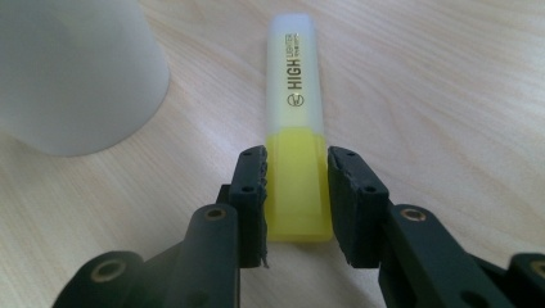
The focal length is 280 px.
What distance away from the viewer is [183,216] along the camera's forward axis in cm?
11.6

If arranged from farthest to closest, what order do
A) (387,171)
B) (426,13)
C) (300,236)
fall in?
1. (426,13)
2. (387,171)
3. (300,236)

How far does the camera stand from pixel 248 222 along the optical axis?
0.07 metres

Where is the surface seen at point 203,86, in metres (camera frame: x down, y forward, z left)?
(-0.036, 0.148, 0.036)

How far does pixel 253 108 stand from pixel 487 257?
11.3 cm

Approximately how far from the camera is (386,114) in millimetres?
132

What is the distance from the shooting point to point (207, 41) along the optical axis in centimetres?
16.5

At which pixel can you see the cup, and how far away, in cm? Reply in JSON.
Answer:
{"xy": [70, 71], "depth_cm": 9.9}

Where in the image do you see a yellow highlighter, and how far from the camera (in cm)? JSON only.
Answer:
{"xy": [296, 96], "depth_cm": 11.4}

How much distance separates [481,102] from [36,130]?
0.20 meters

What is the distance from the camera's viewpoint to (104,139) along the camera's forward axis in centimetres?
13.0

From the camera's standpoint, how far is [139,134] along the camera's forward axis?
137 mm

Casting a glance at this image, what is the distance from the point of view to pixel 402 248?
62 millimetres

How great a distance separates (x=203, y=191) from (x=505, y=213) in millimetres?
121

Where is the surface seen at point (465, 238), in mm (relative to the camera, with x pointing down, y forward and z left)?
(32, 104, -73)

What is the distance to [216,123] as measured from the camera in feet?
0.45

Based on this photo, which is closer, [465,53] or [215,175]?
[215,175]

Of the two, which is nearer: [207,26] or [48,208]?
[48,208]

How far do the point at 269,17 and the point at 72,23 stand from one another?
0.11m
